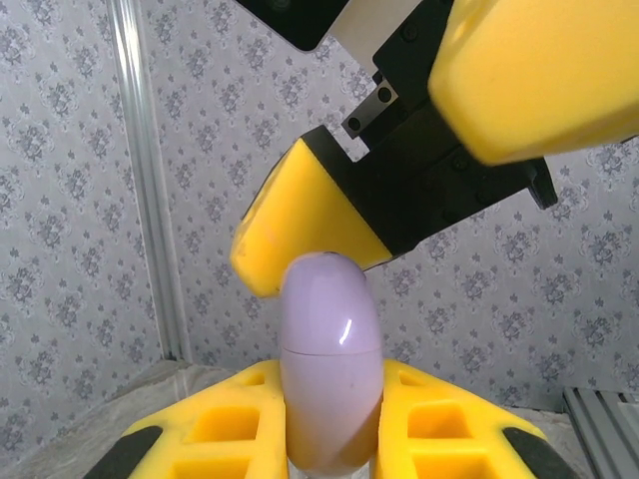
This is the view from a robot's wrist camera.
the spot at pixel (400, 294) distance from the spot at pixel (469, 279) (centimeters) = 11.4
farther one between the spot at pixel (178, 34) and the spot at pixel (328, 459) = spot at pixel (178, 34)
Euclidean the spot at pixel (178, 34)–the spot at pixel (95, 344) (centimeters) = 55.9
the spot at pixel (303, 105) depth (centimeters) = 64.8
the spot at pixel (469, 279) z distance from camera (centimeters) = 62.5
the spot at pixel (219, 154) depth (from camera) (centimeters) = 71.4
